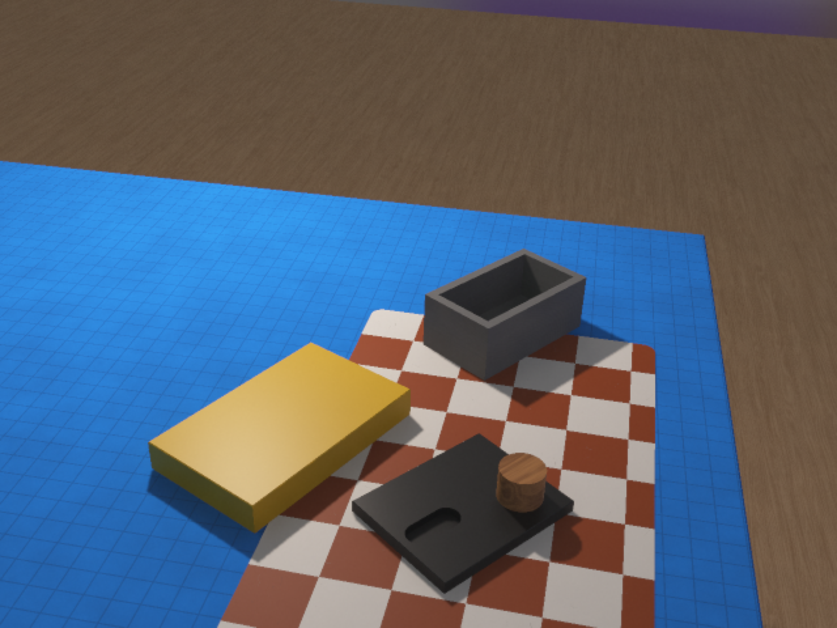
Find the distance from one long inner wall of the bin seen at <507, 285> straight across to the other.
6.3 cm
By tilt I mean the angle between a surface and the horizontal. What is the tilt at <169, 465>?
89°
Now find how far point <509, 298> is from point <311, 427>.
30.1 cm
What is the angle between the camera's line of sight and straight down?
59°
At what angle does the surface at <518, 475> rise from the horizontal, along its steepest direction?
1°
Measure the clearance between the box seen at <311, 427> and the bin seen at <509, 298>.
8.6 cm
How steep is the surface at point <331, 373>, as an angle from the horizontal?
0°
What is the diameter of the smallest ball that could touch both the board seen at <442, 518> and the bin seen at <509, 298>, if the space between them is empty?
9.0 cm
